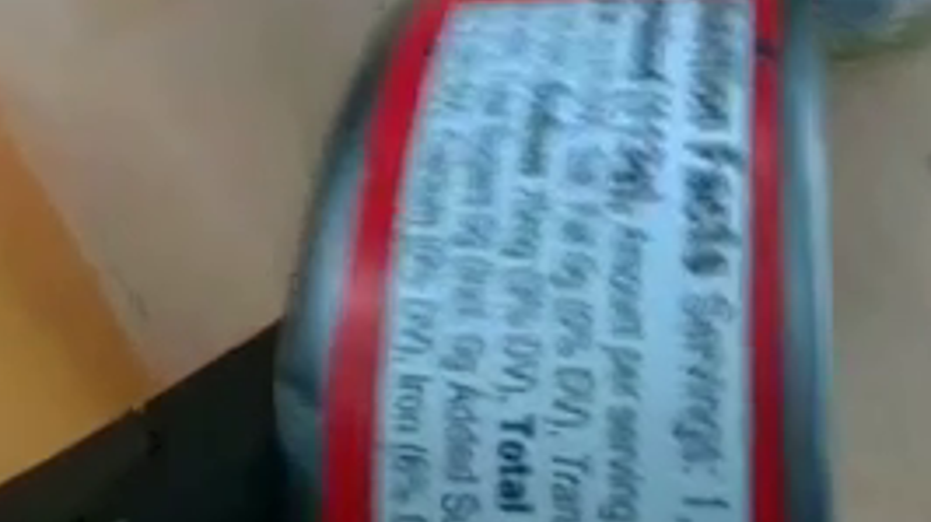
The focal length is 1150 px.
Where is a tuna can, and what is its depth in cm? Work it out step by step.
Location: (551, 376)
Opposite edges: (277, 369), (826, 358)
Span in the image = sqrt((826 - 277)^2 + (369 - 358)^2) = 549 px
Actual span: about 3.4 cm
Distance from the camera = focal length * actual span / span in the image = 1150 * 3.4 / 549 = 7.1 cm
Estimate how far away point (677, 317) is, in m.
0.07
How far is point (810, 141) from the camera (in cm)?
7.5
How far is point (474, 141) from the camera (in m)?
0.08
